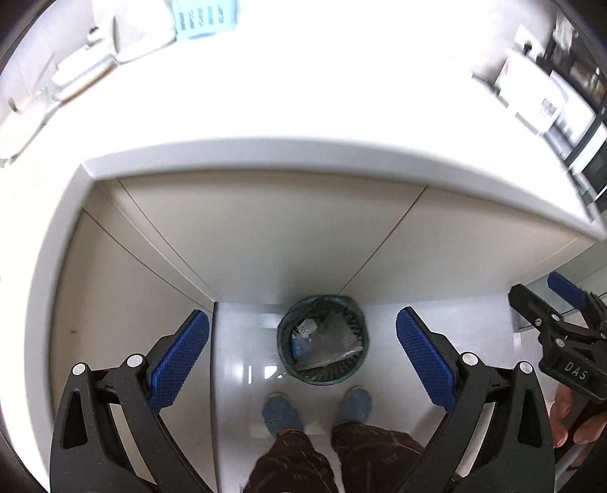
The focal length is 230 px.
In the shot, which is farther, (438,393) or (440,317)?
(440,317)

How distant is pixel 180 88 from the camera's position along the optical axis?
214mm

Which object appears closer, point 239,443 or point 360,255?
point 360,255

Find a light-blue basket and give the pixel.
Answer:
(205, 16)

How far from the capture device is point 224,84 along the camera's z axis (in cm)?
21.5

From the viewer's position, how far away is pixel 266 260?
1.529ft

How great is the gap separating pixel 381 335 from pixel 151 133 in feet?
3.336

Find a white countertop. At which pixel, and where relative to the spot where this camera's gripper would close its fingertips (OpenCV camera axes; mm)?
[303,113], offset (3, -161, 61)

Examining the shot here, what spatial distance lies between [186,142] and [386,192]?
0.739 ft

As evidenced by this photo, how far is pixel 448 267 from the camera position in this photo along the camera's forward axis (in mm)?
507

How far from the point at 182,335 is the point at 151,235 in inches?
14.19

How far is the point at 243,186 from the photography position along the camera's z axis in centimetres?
25.7

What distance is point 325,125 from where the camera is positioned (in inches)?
7.29

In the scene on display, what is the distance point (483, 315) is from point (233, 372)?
1289 mm

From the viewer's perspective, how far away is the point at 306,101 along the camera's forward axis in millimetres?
202

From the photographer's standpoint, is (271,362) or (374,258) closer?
(374,258)

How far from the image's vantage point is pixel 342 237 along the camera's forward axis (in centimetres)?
37.5

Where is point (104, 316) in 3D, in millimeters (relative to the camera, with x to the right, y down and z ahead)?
(-297, 102, 250)

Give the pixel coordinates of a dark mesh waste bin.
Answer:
[323, 341]

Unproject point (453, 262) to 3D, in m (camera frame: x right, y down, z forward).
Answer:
(0.369, 0.031, 0.478)
